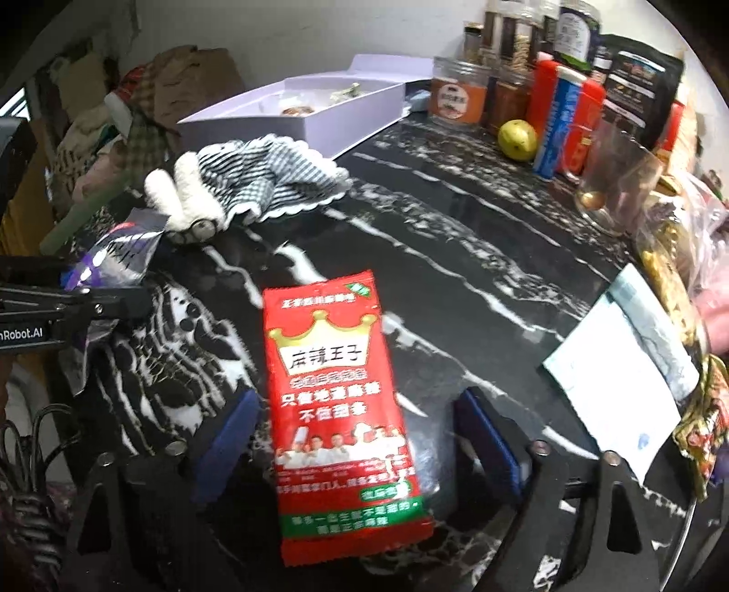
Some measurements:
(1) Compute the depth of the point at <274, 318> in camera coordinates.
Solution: From the lens, the point at <274, 318> is about 13.4 centimetres away.
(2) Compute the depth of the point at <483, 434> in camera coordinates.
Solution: From the lens, the point at <483, 434> is about 8.6 centimetres away.
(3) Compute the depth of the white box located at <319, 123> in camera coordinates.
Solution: From the lens, the white box located at <319, 123> is about 20.4 centimetres away.
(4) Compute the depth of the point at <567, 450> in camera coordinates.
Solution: From the lens, the point at <567, 450> is about 9.8 centimetres away.
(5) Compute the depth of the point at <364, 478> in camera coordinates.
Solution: From the lens, the point at <364, 478> is about 9.0 centimetres away.
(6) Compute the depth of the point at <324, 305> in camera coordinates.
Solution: From the lens, the point at <324, 305> is about 13.9 centimetres away.
